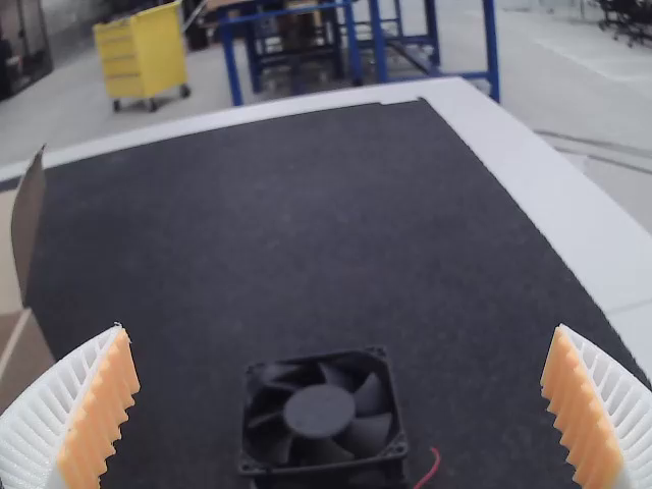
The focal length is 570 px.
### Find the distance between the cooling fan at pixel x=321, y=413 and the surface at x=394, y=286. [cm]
I'd say 17.5 cm.

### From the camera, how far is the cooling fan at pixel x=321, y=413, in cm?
Its depth is about 31.7 cm.

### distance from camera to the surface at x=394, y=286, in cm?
Roughly 46.8 cm.

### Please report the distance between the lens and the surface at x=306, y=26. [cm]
415.3 cm from the camera.

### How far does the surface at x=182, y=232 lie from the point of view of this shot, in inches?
Around 24.1 in.

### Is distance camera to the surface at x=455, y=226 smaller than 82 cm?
yep

